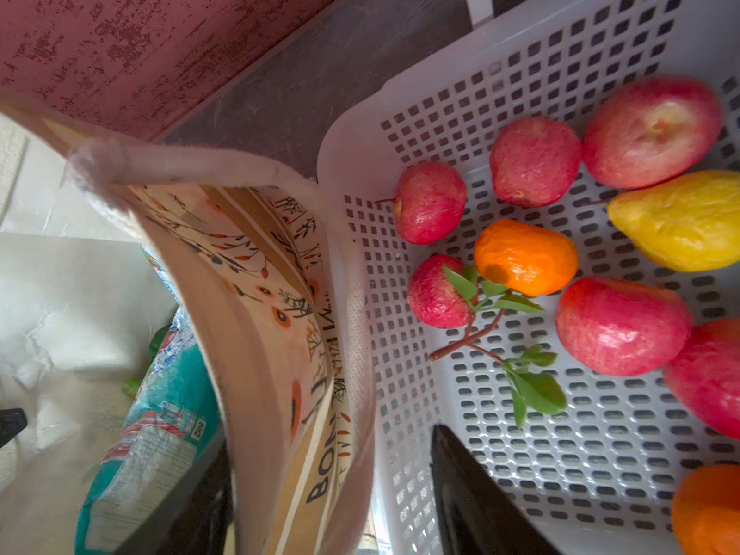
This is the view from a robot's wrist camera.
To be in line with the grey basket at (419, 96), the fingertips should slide 0.063 metres right.
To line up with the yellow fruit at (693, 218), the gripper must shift right.
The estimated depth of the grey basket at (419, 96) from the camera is 0.207 metres.
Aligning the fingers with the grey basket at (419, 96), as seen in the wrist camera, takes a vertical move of 0.090 metres up.
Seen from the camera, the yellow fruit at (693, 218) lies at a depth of 0.168 metres.
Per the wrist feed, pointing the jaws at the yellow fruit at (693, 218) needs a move up.
